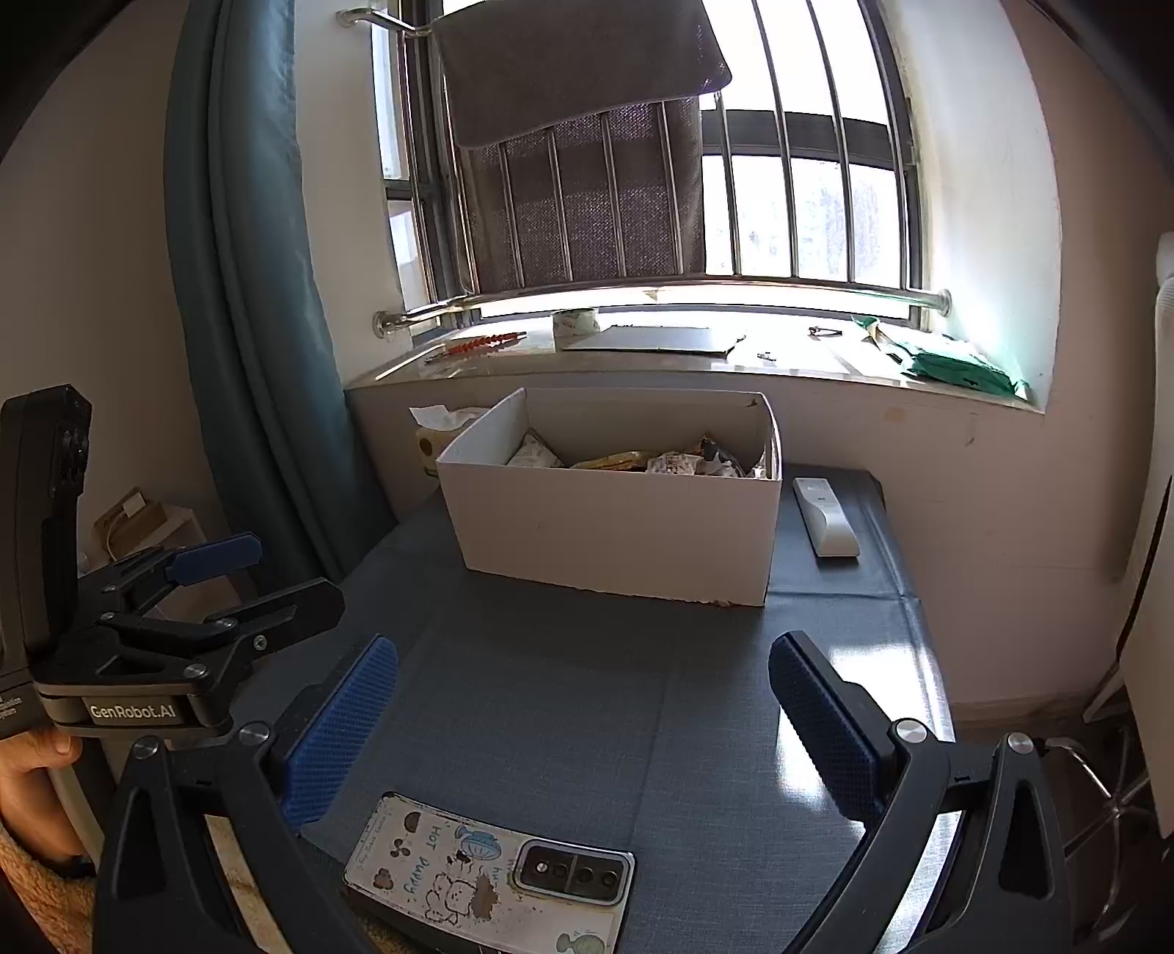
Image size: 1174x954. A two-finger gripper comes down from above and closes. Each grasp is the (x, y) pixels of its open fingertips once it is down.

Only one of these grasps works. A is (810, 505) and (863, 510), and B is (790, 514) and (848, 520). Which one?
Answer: B

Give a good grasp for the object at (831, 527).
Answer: [[790, 514], [849, 514]]

